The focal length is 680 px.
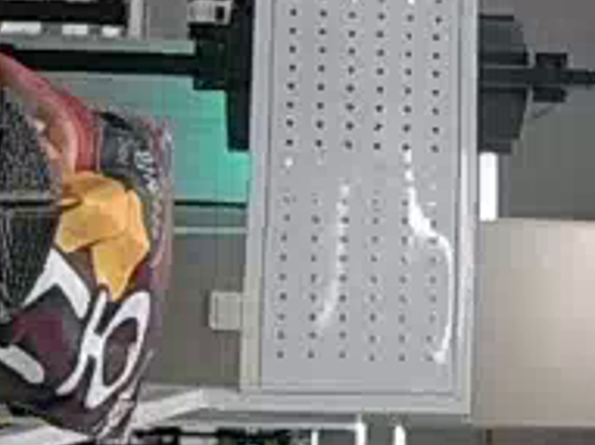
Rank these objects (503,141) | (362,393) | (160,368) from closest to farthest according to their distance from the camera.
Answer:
(362,393)
(503,141)
(160,368)

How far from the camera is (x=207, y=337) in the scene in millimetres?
2229

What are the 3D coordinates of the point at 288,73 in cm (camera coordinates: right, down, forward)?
(-0.9, -13.0, 58.2)

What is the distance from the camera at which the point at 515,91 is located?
156.6 cm

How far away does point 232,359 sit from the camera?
2231 millimetres

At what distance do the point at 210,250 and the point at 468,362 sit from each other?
171.7 cm

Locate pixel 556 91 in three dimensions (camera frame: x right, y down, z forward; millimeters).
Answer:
(587, -299, 1539)

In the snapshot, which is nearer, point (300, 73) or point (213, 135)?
point (300, 73)

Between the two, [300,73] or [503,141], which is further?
[503,141]

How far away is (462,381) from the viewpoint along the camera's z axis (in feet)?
1.909

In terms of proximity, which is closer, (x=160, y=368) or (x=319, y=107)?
(x=319, y=107)

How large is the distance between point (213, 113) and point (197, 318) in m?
0.688

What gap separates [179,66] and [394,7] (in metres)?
0.978

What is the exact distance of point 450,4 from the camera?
23.56 inches

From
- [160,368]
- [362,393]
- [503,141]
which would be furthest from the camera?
[160,368]

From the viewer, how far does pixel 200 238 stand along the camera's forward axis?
2245 mm

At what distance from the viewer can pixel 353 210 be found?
0.582 metres

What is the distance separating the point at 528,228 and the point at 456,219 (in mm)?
1817

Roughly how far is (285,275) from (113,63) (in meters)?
1.088

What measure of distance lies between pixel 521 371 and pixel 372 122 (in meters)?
1.900

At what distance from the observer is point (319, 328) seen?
0.574m

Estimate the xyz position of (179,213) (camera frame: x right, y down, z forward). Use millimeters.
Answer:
(-398, -33, 2258)

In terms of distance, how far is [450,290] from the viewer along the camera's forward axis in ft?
1.919
